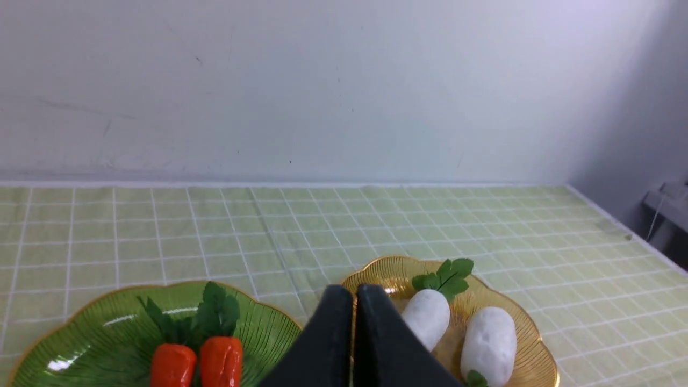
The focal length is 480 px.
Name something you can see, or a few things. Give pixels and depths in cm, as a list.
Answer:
- grey fixture (666, 201): 118.7 cm
- carrots (221, 363): 43.4 cm

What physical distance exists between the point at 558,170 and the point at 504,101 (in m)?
0.270

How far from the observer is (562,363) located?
599 mm

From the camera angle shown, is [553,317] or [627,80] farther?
[627,80]

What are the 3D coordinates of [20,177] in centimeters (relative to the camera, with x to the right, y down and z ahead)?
(-43.1, -2.9, 64.3)

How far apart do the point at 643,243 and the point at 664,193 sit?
34.8 centimetres

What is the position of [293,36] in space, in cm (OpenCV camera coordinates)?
(-7.5, -22.9, 68.2)

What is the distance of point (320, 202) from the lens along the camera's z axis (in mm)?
776

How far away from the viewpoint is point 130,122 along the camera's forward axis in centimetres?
66.3

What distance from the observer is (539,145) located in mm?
1007

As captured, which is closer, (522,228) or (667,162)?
(522,228)

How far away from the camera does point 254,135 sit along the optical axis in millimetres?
747

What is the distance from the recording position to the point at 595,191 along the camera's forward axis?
1162 mm

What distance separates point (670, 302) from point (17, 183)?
979mm

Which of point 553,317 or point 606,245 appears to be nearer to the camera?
point 553,317

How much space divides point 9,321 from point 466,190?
75.4 cm

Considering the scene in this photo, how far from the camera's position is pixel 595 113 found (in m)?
1.018

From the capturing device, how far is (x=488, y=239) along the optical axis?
81.1 centimetres
